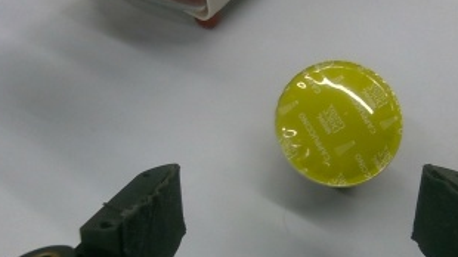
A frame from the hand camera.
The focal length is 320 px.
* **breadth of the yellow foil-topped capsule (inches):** 2
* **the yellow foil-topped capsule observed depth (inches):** 5
